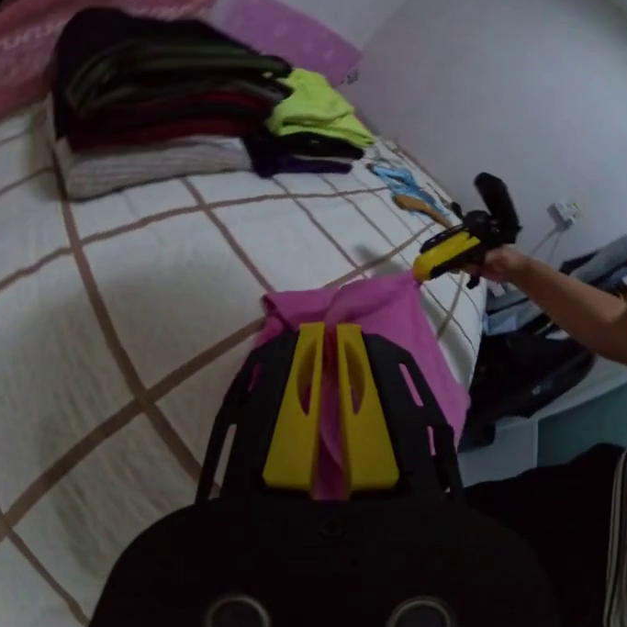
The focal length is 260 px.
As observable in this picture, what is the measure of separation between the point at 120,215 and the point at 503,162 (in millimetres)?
1931

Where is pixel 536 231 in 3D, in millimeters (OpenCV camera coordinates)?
(1441, -559, 1245)

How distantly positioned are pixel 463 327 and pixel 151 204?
713 mm

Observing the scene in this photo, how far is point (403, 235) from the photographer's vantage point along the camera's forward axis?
70.1 cm

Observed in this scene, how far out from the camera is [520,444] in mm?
1131

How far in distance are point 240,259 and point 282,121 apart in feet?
1.018

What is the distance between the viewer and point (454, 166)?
141.3 cm

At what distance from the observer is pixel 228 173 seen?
444mm

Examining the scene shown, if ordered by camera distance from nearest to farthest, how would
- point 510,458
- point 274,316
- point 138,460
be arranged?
point 138,460, point 274,316, point 510,458

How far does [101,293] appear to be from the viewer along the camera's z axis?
0.221 metres

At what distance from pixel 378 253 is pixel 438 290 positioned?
20.9 cm

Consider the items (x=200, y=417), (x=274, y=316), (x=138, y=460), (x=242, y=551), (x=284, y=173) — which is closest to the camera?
(x=242, y=551)

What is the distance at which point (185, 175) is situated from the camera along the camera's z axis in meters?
0.381

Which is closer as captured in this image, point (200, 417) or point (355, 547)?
point (355, 547)

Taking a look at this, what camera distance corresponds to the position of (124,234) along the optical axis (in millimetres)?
270

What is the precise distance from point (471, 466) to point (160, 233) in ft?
6.355

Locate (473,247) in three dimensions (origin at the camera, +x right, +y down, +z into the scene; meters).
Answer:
(0.244, -0.105, 0.344)

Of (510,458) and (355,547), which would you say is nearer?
(355,547)

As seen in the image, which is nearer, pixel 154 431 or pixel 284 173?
pixel 154 431

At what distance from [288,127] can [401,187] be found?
69.1 centimetres

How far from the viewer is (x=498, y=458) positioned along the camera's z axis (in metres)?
1.187

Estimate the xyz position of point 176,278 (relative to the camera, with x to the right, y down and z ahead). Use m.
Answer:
(-0.161, -0.043, 0.278)

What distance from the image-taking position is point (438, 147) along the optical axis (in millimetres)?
1418
